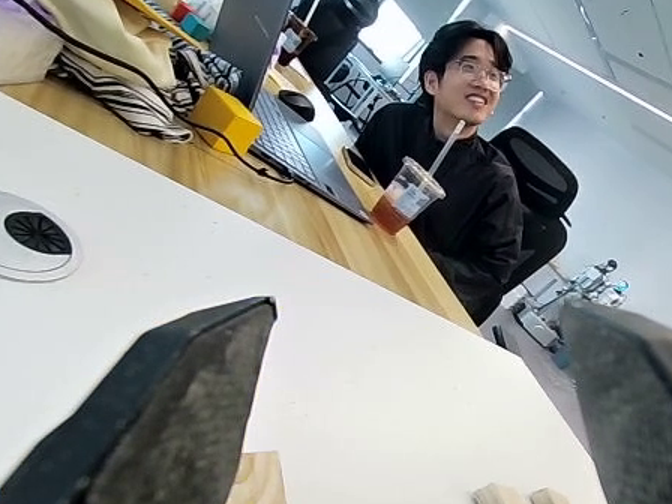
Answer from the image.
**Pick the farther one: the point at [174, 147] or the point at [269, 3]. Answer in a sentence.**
The point at [269, 3] is the farther one.

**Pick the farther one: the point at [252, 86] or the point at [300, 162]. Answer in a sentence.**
The point at [300, 162] is the farther one.

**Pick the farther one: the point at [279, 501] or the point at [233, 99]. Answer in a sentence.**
The point at [233, 99] is the farther one.

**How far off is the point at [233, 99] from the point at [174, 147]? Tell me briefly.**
Somewhere around 0.111 metres.

